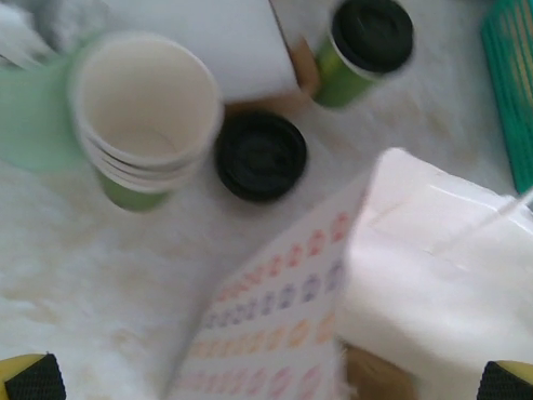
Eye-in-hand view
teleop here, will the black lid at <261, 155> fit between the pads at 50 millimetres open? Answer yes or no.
No.
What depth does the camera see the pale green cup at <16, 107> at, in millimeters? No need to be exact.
270 millimetres.
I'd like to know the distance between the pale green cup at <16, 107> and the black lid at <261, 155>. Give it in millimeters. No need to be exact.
222 millimetres.
